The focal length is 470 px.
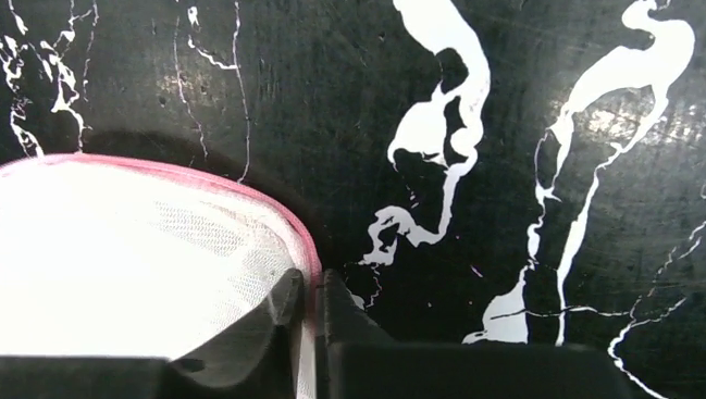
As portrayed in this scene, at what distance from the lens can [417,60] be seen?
0.386ft

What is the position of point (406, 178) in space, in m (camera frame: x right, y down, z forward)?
(0.014, -0.006, 0.131)

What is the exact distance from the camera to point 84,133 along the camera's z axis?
0.507 feet

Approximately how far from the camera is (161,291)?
16.2 centimetres

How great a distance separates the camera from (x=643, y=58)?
105 mm

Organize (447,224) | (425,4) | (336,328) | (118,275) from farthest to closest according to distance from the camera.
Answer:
(118,275), (447,224), (425,4), (336,328)

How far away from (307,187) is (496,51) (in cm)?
6.2

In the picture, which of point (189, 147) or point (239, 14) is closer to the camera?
point (239, 14)

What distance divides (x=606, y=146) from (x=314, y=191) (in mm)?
76

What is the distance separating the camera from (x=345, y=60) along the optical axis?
4.81 inches

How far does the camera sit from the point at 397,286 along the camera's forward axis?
0.145 meters

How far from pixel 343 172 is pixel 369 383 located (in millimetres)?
105

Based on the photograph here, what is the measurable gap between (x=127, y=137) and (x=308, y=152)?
62mm

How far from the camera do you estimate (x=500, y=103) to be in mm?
116

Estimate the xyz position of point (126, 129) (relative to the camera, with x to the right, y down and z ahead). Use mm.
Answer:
(-73, -22, 149)

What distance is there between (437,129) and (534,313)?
2.39 inches

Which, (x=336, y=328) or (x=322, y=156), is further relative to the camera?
(x=322, y=156)

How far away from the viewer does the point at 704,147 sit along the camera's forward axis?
108mm

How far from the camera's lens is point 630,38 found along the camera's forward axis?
0.104 metres

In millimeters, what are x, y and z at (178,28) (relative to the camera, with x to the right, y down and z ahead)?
(-48, -47, 131)

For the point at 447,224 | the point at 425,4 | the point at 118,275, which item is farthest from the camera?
the point at 118,275

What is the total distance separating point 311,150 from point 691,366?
12.1cm

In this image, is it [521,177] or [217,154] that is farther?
[217,154]
